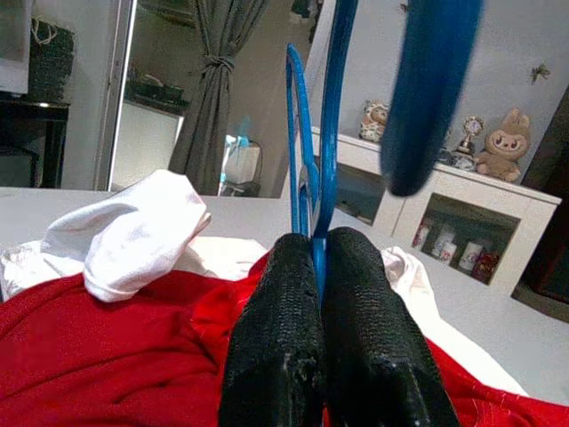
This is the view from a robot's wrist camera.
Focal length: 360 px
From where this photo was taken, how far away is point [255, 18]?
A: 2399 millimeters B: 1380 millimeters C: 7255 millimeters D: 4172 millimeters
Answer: B
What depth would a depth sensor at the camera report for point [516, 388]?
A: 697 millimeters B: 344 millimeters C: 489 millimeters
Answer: B
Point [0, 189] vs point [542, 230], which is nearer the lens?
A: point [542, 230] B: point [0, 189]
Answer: B
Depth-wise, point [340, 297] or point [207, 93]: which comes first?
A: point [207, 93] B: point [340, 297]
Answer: B
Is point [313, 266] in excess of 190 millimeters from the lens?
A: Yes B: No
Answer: B
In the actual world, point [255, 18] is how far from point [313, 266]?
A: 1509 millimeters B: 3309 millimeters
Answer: A
